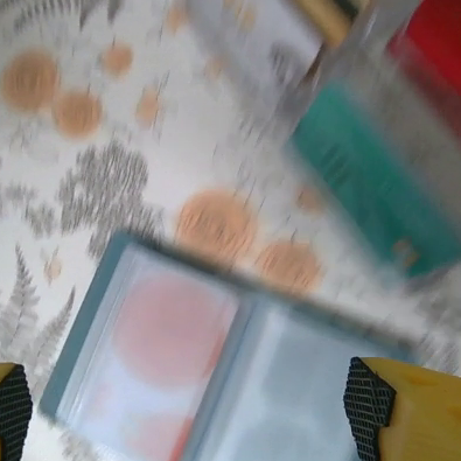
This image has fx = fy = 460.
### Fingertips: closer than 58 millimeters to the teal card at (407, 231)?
no

